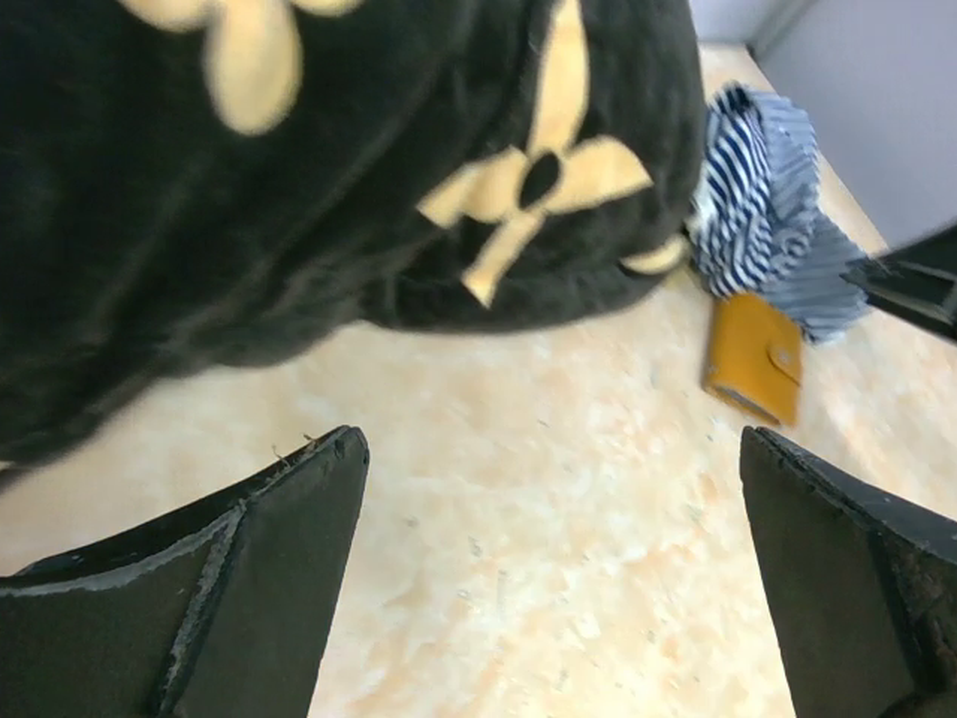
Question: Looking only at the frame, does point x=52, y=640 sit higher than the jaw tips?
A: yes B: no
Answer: B: no

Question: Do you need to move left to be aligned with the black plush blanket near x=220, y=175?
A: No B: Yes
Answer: B: Yes

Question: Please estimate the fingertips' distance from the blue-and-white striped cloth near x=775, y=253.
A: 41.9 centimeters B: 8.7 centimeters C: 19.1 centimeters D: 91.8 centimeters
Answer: A: 41.9 centimeters

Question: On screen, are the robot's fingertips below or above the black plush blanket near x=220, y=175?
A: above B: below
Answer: B: below

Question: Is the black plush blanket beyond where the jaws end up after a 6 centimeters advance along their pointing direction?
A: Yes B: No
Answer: A: Yes

